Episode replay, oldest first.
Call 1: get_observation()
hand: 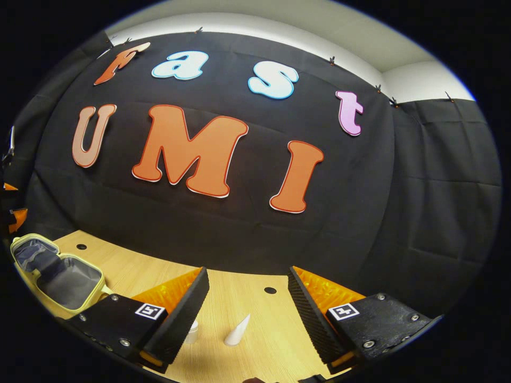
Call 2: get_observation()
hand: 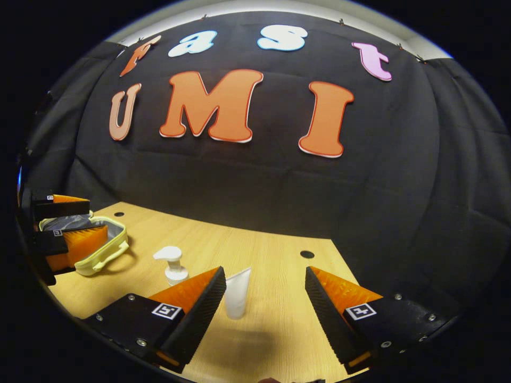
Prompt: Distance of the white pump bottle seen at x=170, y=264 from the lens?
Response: 8.6 in.

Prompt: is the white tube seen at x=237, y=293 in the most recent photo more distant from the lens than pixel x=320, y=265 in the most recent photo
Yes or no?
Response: No.

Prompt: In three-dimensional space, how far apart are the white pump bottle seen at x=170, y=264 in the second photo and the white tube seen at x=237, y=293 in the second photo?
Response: 5.1 in.

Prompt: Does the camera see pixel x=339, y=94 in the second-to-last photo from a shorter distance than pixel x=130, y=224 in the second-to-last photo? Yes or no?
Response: No.

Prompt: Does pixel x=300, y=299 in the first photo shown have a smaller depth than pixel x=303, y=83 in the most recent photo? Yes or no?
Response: Yes.

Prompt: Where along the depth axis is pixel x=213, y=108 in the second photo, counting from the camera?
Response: 19.9 in.

